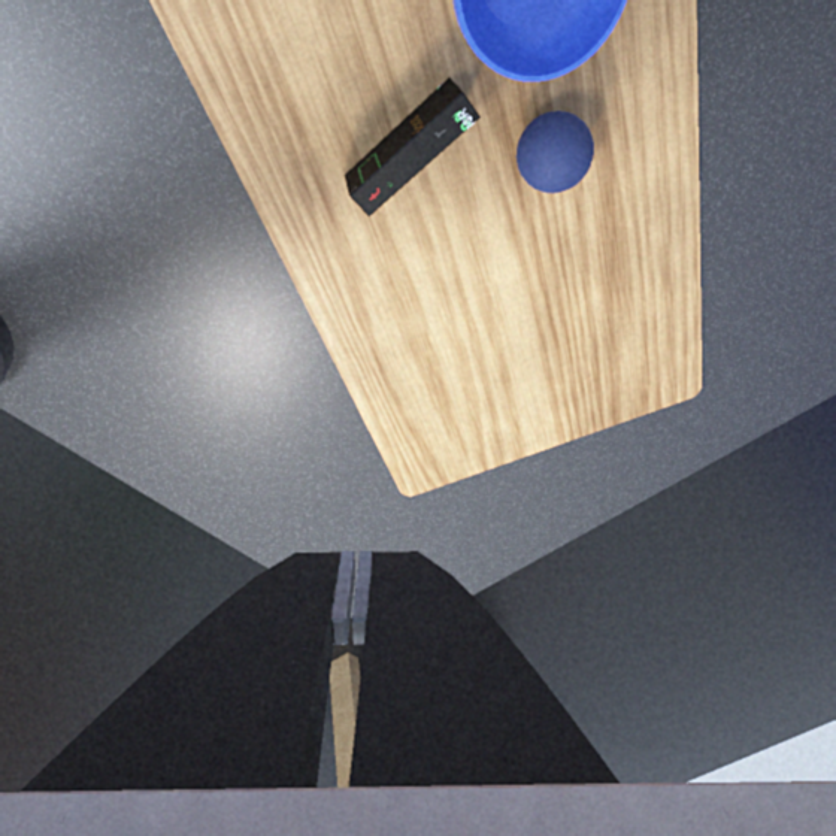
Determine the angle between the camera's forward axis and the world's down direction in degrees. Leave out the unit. 41
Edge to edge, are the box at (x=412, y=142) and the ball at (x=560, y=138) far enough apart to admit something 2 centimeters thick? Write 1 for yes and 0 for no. 1
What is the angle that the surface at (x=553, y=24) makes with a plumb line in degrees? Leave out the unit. 54
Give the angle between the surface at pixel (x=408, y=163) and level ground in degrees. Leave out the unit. 0
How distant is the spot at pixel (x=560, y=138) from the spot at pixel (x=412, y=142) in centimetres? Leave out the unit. 8
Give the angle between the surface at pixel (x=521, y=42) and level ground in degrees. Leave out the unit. 39
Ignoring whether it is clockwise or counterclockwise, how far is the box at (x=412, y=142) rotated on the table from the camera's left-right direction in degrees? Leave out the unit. 39
